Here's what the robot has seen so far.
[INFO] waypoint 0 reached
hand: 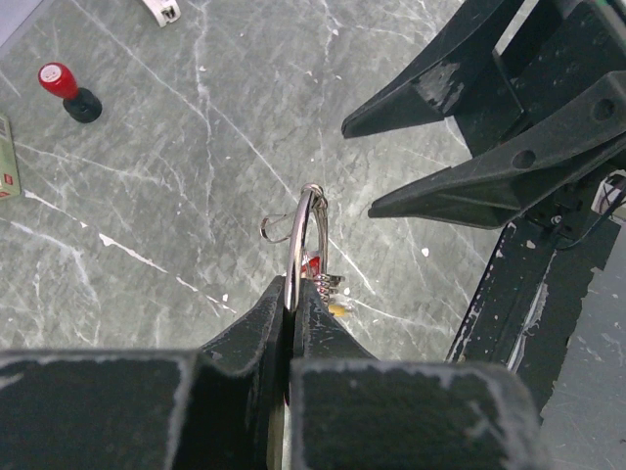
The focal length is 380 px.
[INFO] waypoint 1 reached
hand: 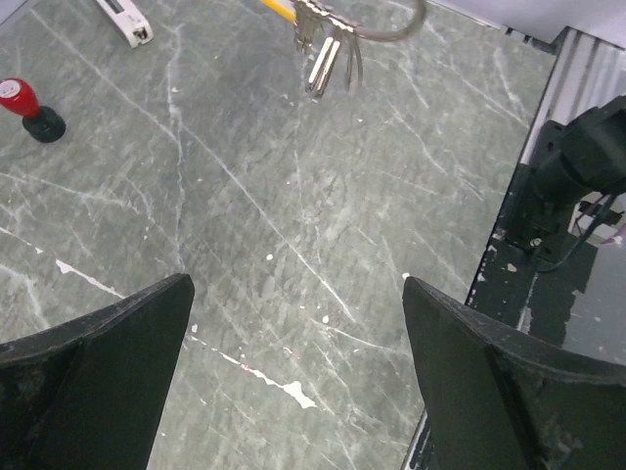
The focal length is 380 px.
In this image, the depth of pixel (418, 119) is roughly 20.4 in.
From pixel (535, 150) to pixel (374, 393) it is 15.0 in.
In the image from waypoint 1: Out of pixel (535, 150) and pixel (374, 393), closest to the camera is pixel (374, 393).
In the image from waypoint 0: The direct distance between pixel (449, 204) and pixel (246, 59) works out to 16.8 in.
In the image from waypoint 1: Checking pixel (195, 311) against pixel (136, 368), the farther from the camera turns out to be pixel (195, 311).
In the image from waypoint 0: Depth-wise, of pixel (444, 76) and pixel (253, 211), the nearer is pixel (444, 76).
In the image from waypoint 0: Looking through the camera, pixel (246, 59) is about 20.8 in away.
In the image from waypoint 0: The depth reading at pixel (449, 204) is 8.3 in.
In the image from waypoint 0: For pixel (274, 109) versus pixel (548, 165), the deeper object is pixel (274, 109).
